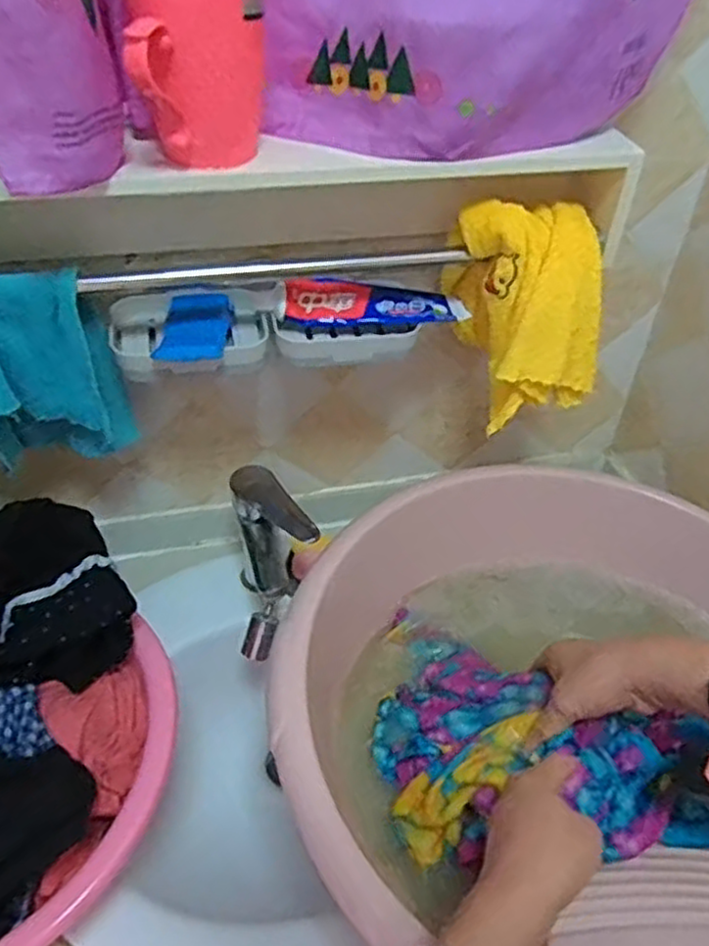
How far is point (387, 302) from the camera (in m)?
0.621
